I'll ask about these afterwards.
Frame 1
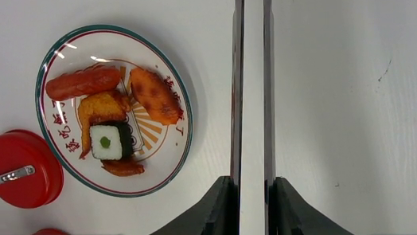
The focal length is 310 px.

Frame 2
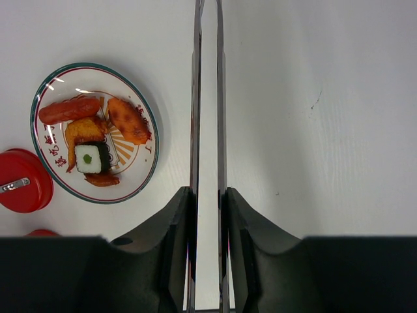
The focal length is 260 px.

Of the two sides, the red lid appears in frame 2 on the left.
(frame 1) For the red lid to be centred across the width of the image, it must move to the right.
